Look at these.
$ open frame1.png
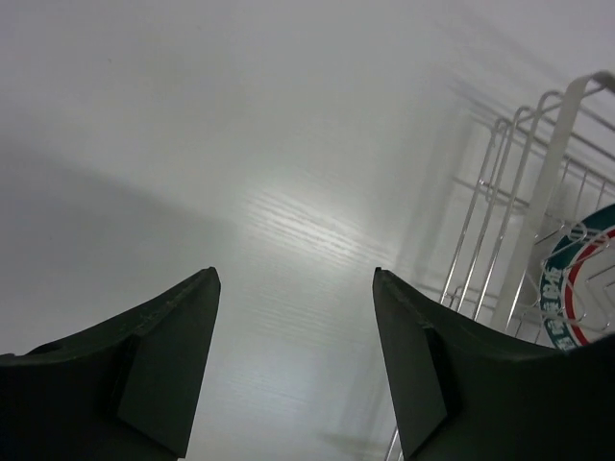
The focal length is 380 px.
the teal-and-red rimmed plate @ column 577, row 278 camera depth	389mm
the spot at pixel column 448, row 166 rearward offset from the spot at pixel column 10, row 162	116mm
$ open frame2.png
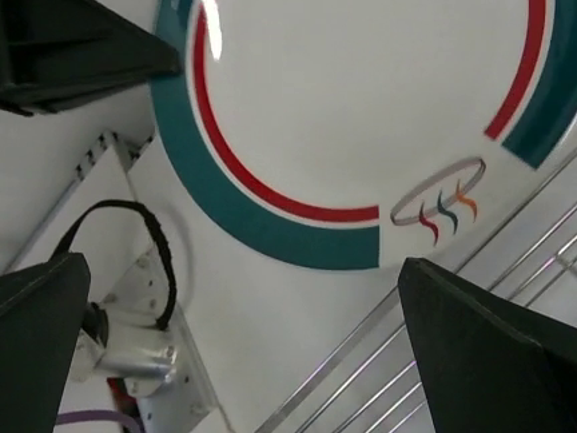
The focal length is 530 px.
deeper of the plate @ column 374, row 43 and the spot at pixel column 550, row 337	the plate @ column 374, row 43
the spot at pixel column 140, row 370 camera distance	485mm
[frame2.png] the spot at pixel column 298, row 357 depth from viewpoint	426mm
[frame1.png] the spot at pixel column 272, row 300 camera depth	309mm
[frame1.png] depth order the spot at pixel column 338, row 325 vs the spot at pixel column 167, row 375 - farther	the spot at pixel column 338, row 325
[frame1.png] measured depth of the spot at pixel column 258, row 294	304mm
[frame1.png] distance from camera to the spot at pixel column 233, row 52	282mm
